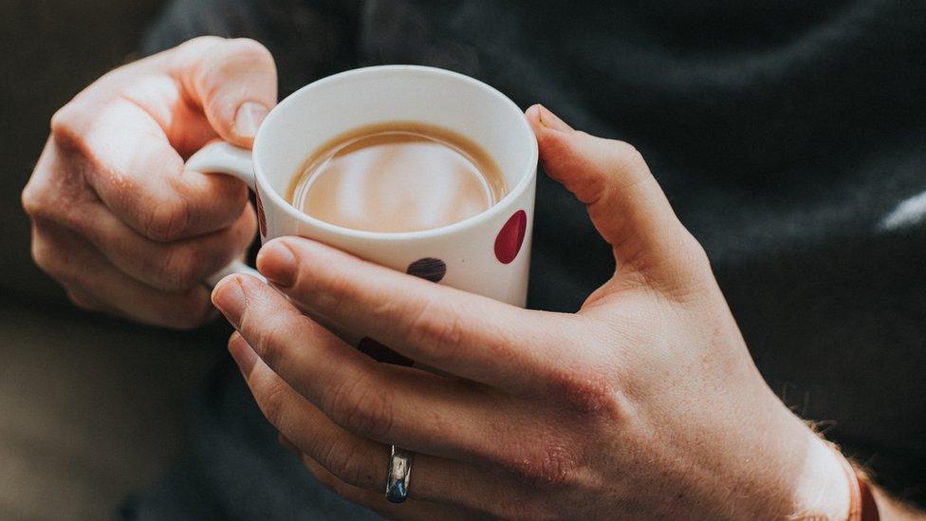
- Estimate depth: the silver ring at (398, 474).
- 37.1 cm.
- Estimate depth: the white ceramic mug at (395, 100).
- 39.6 cm.
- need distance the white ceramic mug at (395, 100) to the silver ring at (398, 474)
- 12.0 cm.
